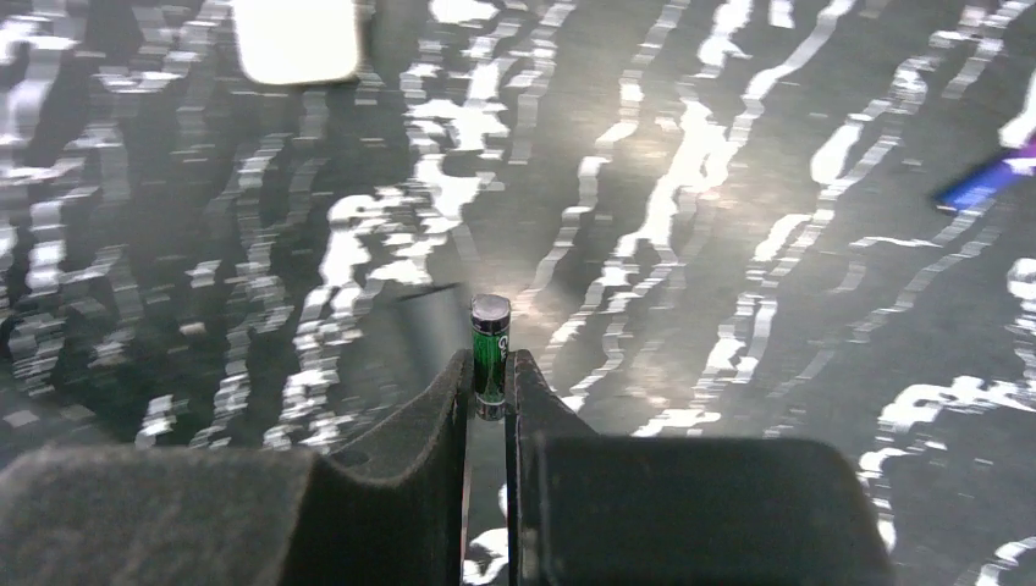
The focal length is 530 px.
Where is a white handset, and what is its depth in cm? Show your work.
Location: (299, 37)
Edge pixels: (237, 42), (361, 42)
Span in the image = 361 - 237 = 124 px
Actual span ≈ 5.8 cm
Depth = focal length × actual span / span in the image = 530 × 5.8 / 124 = 24.8 cm
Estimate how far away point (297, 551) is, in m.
0.031
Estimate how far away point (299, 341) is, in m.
0.295
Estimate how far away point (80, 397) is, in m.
0.329
